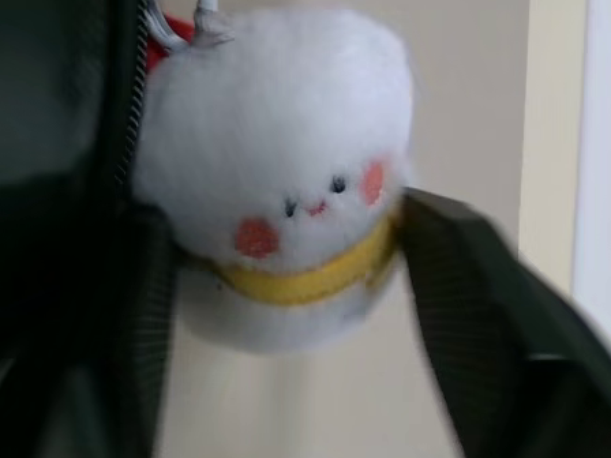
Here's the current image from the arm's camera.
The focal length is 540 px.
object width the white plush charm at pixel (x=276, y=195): 4.5cm
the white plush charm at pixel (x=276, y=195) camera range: 8.2cm
